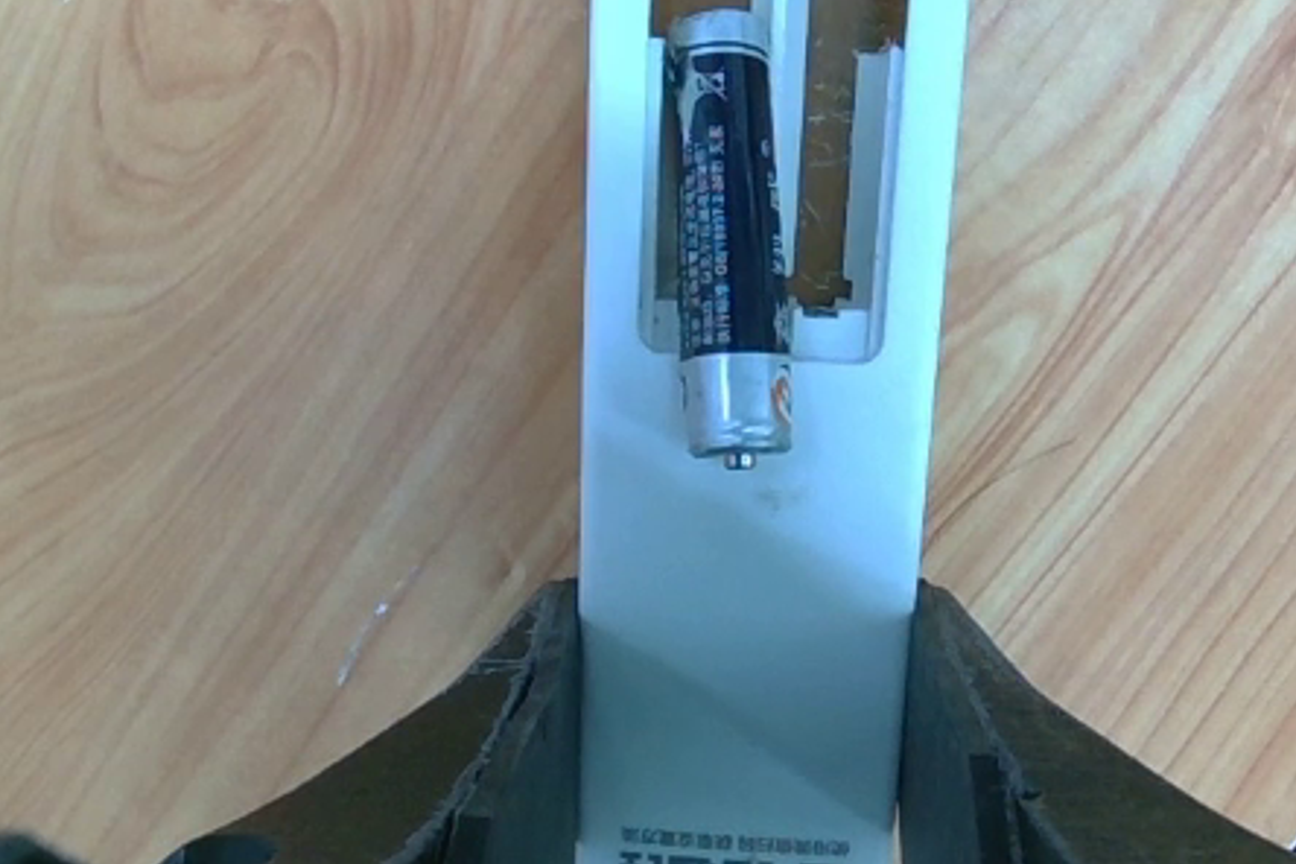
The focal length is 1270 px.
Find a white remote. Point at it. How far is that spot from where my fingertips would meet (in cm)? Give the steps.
Where the fingertips would meet: at (746, 609), depth ≈ 14.9 cm
White remote: at (757, 541), depth ≈ 12.7 cm
Ahead = object depth − fingertip depth = 12.7 − 14.9 = -2.2 cm
Right of the fingertips ≈ 0.1 cm
Down from the fingertips ≈ -0.9 cm
Distance = √(ahead² + right² + down²) = √((-2.2)² + 0.1² + (-0.9)²) = 2.4 cm
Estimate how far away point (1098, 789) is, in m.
0.088
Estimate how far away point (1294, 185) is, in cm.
14.7
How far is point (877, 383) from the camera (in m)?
0.124
